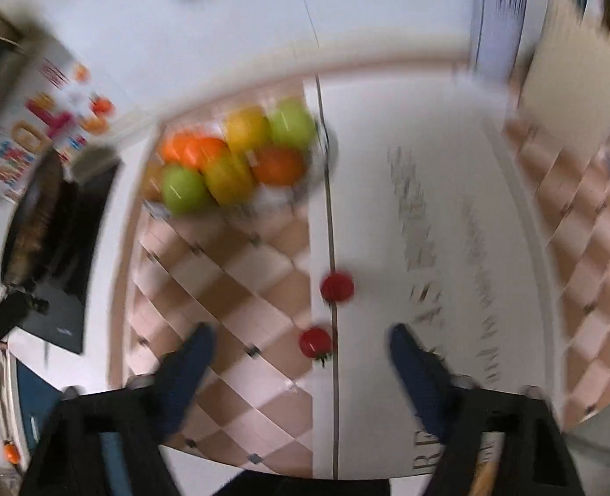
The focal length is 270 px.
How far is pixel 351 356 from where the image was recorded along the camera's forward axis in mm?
239

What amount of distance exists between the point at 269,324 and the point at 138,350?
0.203 metres

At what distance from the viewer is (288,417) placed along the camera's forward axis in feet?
0.763

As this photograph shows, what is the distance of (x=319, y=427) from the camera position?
0.728ft

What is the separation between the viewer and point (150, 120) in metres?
0.456

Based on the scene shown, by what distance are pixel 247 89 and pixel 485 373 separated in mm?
536

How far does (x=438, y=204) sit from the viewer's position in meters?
0.266

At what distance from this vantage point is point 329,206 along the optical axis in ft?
0.979

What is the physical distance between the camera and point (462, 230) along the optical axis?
250mm

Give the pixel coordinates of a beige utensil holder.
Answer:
(575, 74)

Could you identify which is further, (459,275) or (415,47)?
(415,47)

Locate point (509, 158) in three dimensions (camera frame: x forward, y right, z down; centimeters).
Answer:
(25.8, 25.9, -11.5)

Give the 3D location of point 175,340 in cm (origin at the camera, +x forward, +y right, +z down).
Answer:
(29.3, -15.9, 11.3)

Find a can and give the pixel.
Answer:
(500,12)

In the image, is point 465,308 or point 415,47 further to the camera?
point 415,47

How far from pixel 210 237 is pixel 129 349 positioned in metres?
0.204

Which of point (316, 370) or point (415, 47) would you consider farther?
point (415, 47)

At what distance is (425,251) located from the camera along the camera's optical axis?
0.254 metres

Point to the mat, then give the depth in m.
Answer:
(232, 289), 0.295 m

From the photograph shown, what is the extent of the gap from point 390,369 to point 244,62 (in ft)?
1.627
